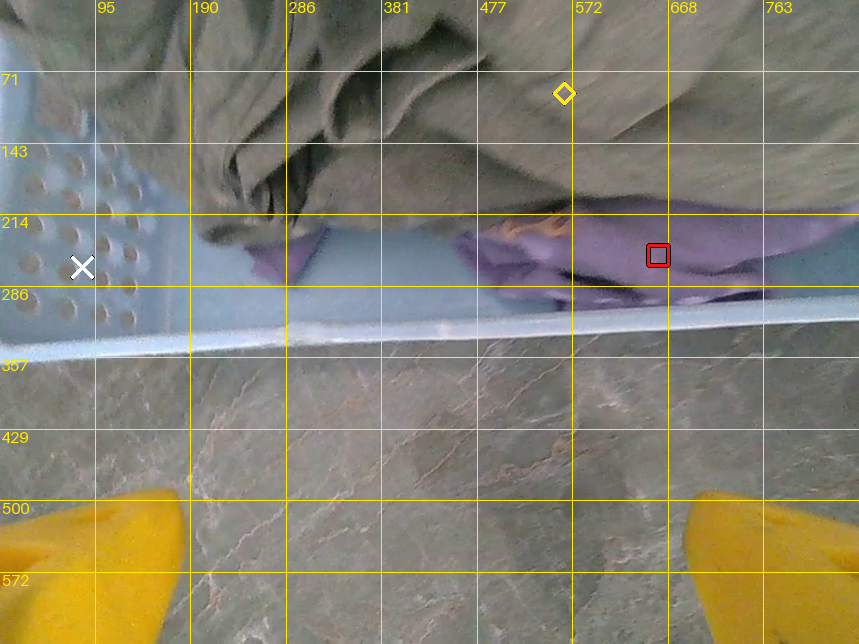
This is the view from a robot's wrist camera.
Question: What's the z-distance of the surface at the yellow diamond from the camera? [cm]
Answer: The distance between the lens and the surface at the yellow diamond is 10.8 centimetres.

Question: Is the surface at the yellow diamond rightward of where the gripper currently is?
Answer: yes

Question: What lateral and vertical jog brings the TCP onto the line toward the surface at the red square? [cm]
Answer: The sideways and vertical offset from the gripper's axis to the surface at the red square is 6.1 centimetres right and 2.5 centimetres up.

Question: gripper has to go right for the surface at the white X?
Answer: no

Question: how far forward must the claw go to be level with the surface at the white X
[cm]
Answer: The remaining forward travel before the fingers are even with the surface at the white X is 13.1 centimetres.

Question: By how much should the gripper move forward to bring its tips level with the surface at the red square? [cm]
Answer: The forward offset of the surface at the red square from the gripper's fingertips along the gripper's pointing direction is 6.8 centimetres.

